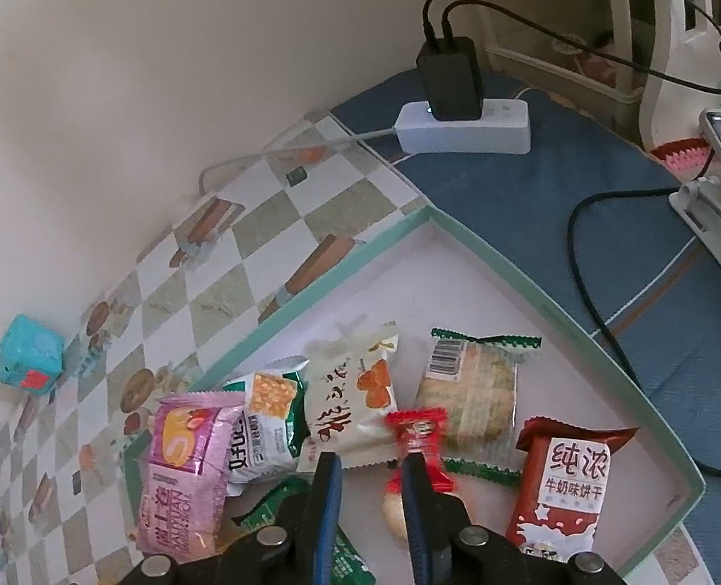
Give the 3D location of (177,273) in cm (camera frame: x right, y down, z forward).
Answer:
(-19.1, -2.6, 37.0)

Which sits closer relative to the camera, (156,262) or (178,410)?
(178,410)

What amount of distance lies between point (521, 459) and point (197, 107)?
0.442 meters

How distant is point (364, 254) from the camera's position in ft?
0.808

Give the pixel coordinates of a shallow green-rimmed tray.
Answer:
(628, 384)

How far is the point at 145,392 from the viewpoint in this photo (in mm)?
297

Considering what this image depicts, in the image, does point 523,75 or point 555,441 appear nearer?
point 555,441

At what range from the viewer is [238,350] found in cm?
24.2

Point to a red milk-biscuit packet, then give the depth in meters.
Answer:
[566, 484], 0.130 meters

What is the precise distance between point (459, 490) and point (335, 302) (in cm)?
14.4

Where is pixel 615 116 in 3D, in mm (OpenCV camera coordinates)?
(257, -198, 302)

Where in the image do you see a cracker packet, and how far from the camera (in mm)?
[472, 397], 172 mm

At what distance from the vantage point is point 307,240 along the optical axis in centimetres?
31.0

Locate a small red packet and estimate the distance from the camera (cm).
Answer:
(420, 440), 15.5 cm

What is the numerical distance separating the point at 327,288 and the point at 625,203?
0.224m

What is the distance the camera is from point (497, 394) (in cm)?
16.7

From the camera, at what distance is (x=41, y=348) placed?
0.376 meters

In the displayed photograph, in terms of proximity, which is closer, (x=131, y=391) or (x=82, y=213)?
(x=131, y=391)

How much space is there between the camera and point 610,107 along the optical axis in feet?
0.986

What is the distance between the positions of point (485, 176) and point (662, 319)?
0.169 m

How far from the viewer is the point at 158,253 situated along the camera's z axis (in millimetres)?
403
